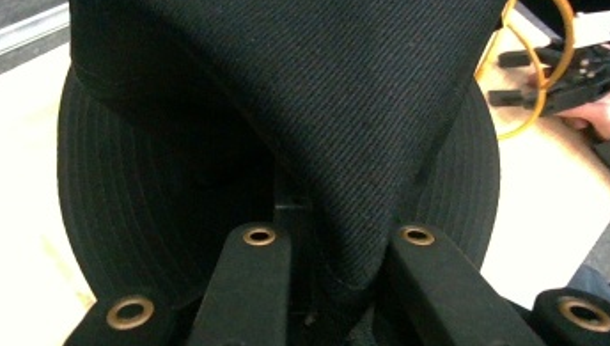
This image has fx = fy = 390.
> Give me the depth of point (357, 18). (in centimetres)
I'd estimate 7.2 cm.
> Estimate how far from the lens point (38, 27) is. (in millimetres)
Approximately 1194 mm.
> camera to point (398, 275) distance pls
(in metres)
Depth: 0.073 m.
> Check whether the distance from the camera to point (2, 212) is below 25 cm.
no
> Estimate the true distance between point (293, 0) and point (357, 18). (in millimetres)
I get 13 mm.
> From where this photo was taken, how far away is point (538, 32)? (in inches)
About 24.6 in.
